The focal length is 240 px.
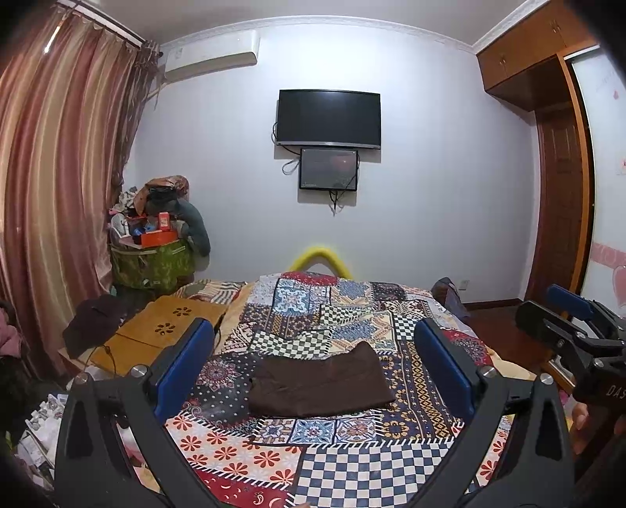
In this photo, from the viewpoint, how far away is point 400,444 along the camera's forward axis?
24.0 cm

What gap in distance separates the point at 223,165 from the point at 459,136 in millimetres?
1893

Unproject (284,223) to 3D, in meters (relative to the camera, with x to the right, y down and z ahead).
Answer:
(-0.212, -0.210, 1.734)

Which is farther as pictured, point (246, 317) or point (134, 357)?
point (246, 317)

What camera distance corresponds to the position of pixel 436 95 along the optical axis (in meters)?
1.459

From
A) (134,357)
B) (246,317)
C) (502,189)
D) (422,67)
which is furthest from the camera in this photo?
(502,189)

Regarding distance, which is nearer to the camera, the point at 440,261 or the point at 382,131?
the point at 382,131

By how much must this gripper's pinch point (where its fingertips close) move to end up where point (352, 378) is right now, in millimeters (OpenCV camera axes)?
(75, 206, 279)

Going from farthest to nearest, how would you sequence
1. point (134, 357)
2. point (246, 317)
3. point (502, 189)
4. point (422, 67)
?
point (502, 189) → point (422, 67) → point (246, 317) → point (134, 357)

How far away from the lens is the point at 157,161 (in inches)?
64.23

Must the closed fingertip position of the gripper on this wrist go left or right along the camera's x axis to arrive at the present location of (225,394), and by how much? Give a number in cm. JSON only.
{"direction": "left", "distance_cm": 17.6}

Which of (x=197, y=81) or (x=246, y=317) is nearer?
(x=246, y=317)

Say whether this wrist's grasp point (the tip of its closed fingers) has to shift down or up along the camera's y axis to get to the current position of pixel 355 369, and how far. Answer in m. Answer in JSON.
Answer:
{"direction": "down", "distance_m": 0.198}

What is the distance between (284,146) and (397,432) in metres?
1.726

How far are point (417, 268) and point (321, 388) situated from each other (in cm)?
162.4

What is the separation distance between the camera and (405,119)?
60.19 inches

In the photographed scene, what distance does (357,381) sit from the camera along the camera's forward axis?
15.86 inches

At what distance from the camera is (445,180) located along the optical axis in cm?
162.6

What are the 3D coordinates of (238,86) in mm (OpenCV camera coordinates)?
(-590, -1307, 1495)

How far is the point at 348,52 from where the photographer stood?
1.402m

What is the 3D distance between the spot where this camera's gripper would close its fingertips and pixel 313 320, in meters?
0.690

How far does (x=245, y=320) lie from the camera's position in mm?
752

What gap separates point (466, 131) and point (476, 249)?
3.336 ft

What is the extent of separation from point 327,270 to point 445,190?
3.695 feet

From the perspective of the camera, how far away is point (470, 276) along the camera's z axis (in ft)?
5.938

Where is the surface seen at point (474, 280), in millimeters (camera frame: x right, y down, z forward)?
(1455, 251, 1816)

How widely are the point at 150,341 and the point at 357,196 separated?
152.7cm
